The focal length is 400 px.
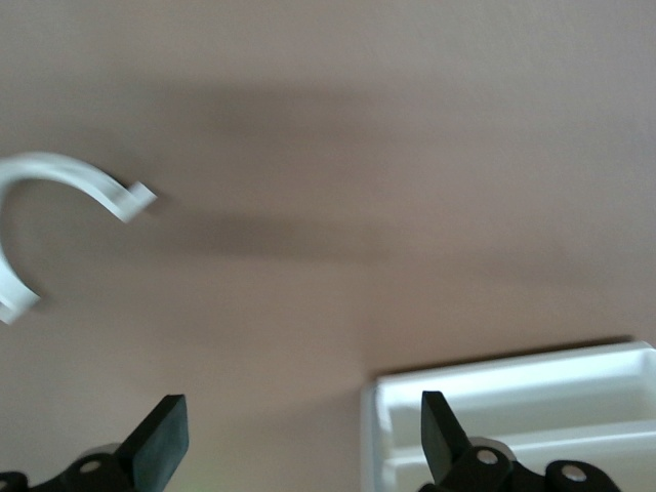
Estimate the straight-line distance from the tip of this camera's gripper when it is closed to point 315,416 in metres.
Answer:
0.30

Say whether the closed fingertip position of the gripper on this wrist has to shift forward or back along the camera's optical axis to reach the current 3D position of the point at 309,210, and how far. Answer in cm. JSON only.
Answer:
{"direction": "forward", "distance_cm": 17.0}

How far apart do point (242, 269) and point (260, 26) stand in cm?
19.6

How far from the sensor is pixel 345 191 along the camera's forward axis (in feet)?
1.07

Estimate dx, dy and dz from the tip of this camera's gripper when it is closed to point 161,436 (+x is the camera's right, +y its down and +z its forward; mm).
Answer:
(-44, -2, -37)

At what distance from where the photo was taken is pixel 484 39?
0.894 ft

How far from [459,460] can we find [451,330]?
28.5cm

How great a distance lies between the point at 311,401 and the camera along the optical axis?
42.8 centimetres

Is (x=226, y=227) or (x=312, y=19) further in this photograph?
(x=226, y=227)

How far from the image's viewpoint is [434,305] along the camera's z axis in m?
0.37

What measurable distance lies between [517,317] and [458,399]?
0.10 metres

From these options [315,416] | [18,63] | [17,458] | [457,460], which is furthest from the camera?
[17,458]

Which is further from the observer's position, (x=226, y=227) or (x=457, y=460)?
(x=226, y=227)

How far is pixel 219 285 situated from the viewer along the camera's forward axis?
37.0 centimetres

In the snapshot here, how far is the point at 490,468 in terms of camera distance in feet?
0.32

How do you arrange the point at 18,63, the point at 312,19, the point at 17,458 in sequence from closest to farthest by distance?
the point at 312,19, the point at 18,63, the point at 17,458

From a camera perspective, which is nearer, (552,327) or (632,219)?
(632,219)

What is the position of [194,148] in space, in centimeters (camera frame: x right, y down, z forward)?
(-10.9, -8.2, 31.5)

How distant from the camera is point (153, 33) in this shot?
0.921 ft

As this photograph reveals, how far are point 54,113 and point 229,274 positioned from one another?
187 millimetres

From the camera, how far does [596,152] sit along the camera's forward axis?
301 millimetres

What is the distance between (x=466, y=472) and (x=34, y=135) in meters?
0.38

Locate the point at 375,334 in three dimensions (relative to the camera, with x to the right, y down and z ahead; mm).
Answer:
(43, 82, 385)

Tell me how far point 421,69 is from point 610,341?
311mm

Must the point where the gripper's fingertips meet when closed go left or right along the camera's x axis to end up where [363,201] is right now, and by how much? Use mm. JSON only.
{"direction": "right", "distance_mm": 37}

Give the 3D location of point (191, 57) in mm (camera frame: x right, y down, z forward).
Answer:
(-102, -140, 287)

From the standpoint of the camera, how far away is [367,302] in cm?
37.0
